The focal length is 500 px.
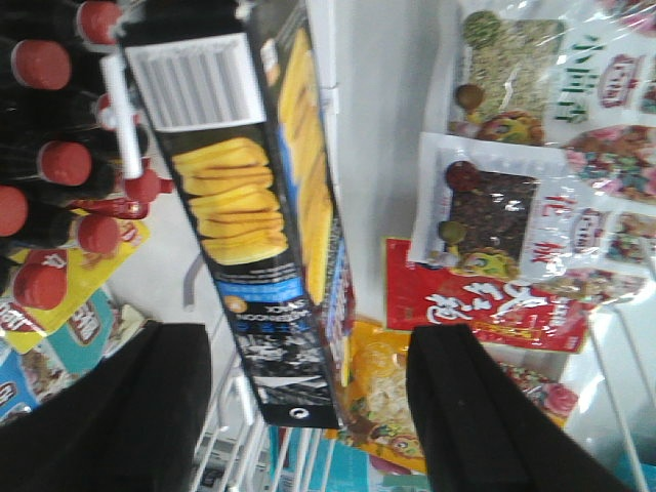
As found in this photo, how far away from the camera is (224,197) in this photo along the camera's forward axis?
0.164m

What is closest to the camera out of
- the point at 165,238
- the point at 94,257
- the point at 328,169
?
the point at 328,169

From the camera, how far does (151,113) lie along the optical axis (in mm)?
150

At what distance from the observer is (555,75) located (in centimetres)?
37.6

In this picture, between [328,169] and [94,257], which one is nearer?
[328,169]

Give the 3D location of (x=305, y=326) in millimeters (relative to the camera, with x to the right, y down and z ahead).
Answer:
(-4, 39, 194)

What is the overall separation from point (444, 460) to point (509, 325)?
19.83 inches

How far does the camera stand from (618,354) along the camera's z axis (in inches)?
23.32

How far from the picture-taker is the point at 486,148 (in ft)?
1.294

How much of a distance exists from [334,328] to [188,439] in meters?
0.133

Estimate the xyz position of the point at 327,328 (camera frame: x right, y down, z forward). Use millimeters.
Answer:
(5, 44, 216)

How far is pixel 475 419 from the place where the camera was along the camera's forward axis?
0.085 metres

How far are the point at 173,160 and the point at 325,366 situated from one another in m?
0.105

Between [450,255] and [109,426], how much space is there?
39.5 centimetres

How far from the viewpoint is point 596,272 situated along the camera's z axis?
1.393ft

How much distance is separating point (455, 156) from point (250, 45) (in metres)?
0.295

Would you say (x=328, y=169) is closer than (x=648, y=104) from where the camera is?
Yes

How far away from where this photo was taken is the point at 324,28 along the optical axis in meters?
0.426

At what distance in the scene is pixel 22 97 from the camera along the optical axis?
14.27 inches

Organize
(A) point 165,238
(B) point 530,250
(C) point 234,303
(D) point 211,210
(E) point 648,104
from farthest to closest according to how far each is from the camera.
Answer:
(A) point 165,238 > (B) point 530,250 > (E) point 648,104 > (C) point 234,303 > (D) point 211,210

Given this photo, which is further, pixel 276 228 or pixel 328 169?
pixel 328 169

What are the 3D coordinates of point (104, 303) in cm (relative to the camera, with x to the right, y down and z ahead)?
(-29.0, 10.8, 70.2)

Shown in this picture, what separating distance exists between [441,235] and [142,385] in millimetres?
373
